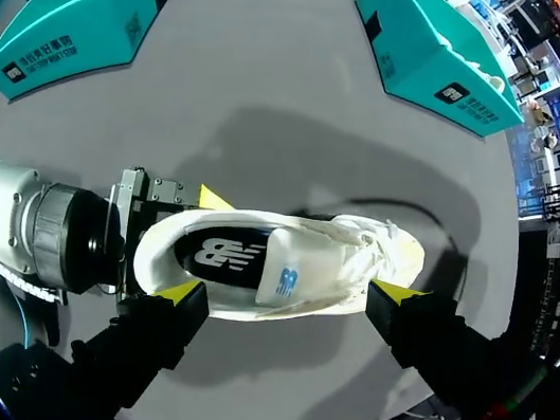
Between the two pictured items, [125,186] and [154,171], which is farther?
[154,171]

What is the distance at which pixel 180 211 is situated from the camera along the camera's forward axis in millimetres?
199

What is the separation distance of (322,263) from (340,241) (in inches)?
0.89

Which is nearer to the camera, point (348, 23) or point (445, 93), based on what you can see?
point (445, 93)

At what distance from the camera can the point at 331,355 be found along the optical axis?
0.792ft

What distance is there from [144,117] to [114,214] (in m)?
0.145

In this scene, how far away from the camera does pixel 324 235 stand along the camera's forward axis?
165mm

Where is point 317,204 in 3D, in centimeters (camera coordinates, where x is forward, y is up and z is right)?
(25.7, 0.6, 4.3)

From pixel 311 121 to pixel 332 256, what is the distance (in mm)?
178

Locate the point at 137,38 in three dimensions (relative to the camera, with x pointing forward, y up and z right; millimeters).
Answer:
(203, 246, -210)

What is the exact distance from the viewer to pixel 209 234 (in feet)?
0.592

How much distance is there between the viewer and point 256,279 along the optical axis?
19.6cm

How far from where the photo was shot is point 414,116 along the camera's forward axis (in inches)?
12.32

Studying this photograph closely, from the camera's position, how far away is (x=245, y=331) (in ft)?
0.734

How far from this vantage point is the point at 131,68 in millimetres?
218

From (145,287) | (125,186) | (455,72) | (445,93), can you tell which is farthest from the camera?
(445,93)

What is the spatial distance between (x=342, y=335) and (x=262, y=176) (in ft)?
0.729

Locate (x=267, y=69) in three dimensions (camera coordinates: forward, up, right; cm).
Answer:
(26.1, 19.0, -1.8)

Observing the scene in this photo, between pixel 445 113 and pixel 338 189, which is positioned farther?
pixel 445 113

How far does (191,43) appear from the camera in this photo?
0.241m

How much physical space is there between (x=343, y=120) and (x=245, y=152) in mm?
141

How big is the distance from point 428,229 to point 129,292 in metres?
0.389

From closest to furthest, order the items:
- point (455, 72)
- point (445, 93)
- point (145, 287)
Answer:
point (145, 287), point (455, 72), point (445, 93)
